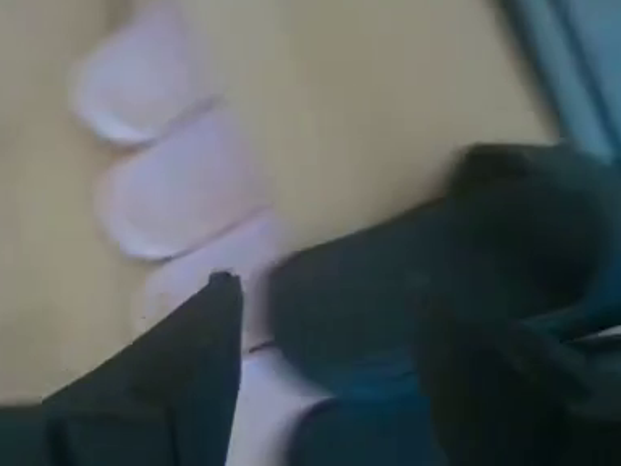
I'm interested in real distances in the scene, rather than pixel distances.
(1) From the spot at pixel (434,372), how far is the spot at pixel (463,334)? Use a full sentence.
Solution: The Euclidean distance from the spot at pixel (434,372) to the spot at pixel (463,334) measures 13mm.
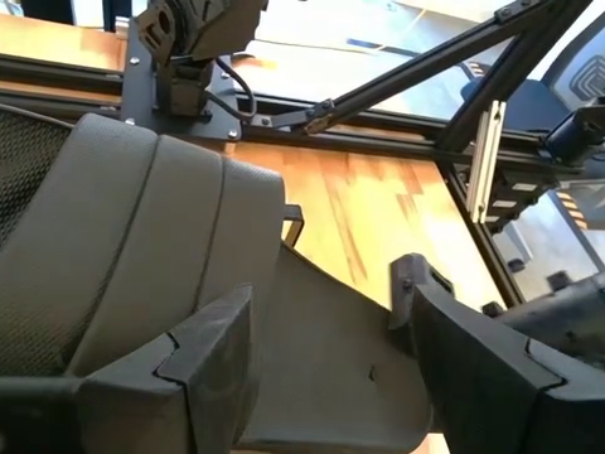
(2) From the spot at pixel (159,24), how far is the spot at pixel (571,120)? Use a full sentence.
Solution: The Euclidean distance from the spot at pixel (159,24) to the spot at pixel (571,120) measures 613mm.
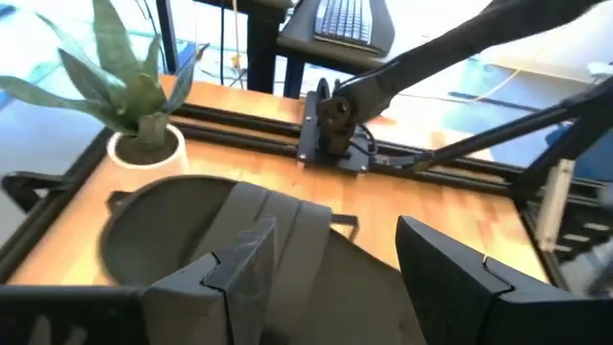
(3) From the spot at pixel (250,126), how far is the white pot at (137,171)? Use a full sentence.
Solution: The Euclidean distance from the spot at pixel (250,126) to the white pot at (137,171) measures 237mm.
